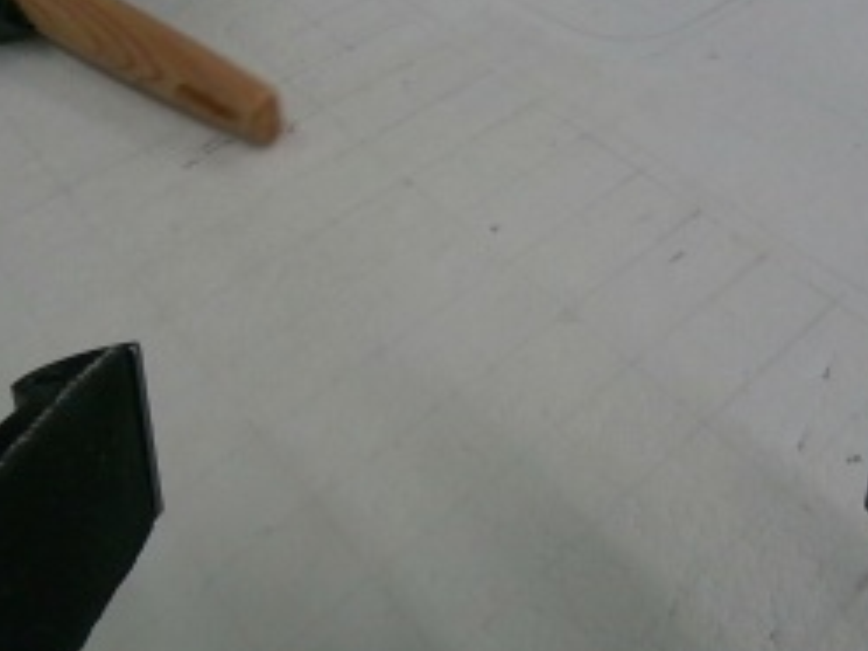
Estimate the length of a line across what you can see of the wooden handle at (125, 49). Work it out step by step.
Physical size ~ 1.9 cm
Edge pixels: (113, 75), (143, 15)
Size in pixels = sqrt((143 - 113)**2 + (75 - 15)**2) = 67 px
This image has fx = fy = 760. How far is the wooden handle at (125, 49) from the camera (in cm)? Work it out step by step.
Depth = focal length * physical size / size in pixels = 760 * 1.9 / 67 = 21.6 cm
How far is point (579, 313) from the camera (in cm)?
17.2
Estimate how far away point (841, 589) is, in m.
0.13
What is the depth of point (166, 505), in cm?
14.8
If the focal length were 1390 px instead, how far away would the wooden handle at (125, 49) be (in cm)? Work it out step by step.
Depth = focal length * physical size / size in pixels = 1390 * 1.9 / 67 = 39.4 cm
